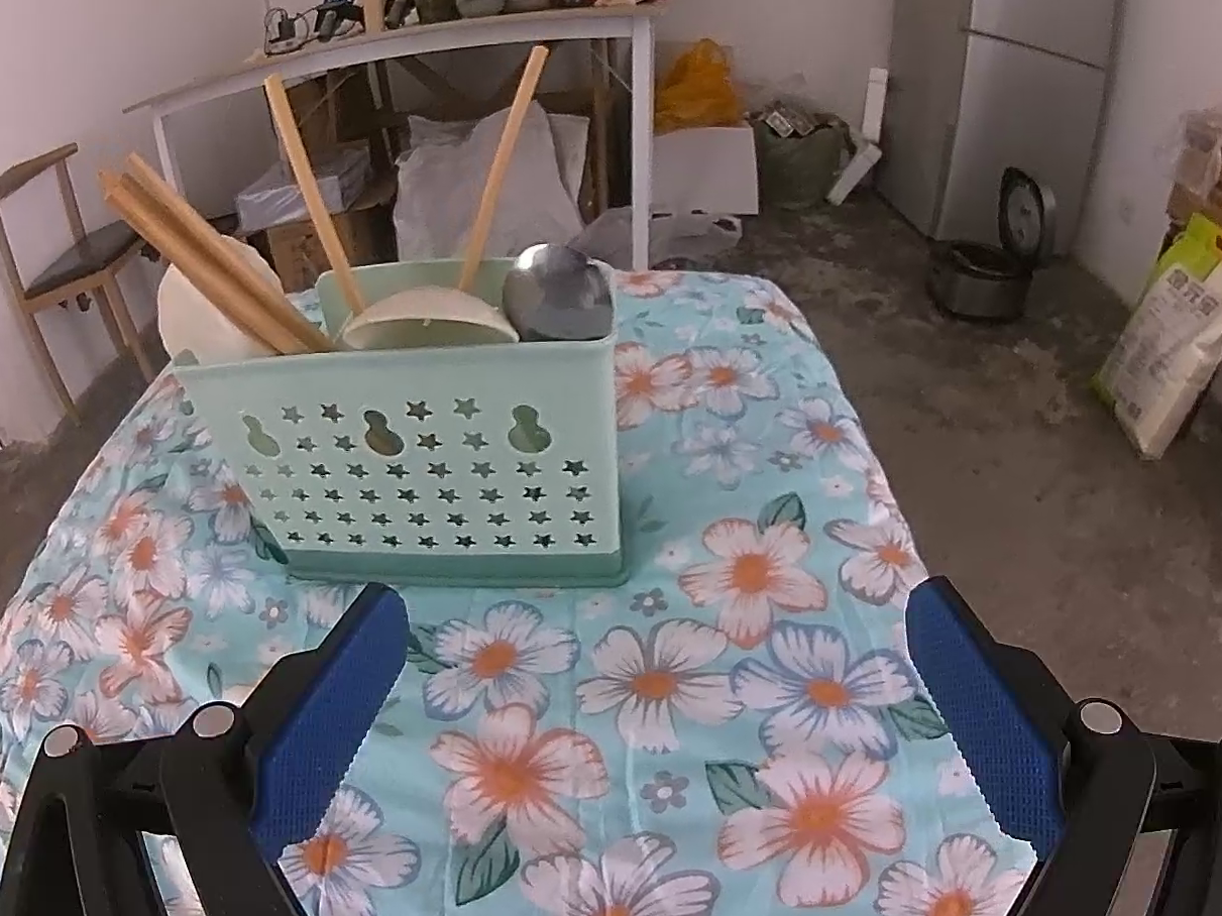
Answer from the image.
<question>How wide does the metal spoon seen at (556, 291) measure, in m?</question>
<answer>It's about 0.033m across.</answer>
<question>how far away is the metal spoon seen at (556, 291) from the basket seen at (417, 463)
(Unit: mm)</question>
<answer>Close to 94mm.</answer>
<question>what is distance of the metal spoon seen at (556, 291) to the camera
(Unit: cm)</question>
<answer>The depth is 18.4cm.</answer>
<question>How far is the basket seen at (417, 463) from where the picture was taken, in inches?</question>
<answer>The basket seen at (417, 463) sits about 8.9in away.</answer>
